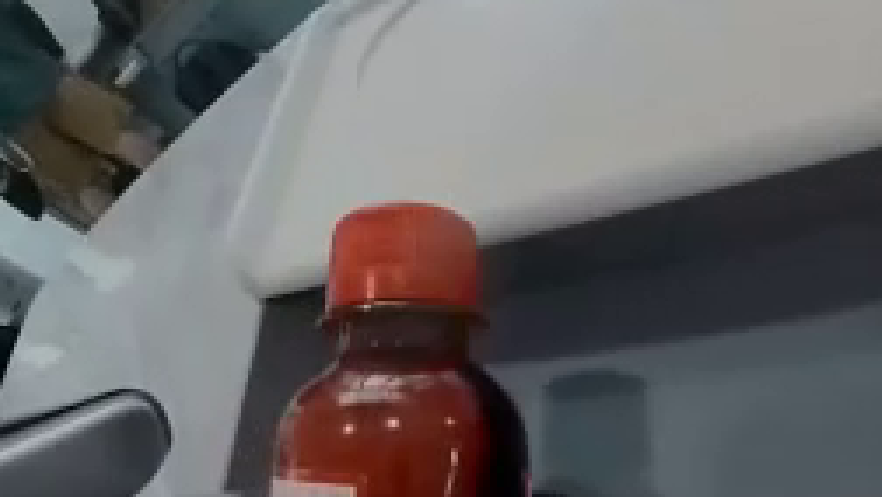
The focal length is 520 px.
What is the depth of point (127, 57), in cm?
187.6
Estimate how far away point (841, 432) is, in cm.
9.6
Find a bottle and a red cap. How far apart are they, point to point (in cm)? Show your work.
Bottle: at (404, 467), depth ≈ 7.6 cm
Red cap: at (397, 250), depth ≈ 8.6 cm
Difference across the image ≈ 3.3 cm
Depth difference = 8.6 − 7.6 = 1.0 cm
Distance = √(difference across the image² + depth difference²) = √(3.3² + 1.0²) = 3.4 cm
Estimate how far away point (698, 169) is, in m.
0.094
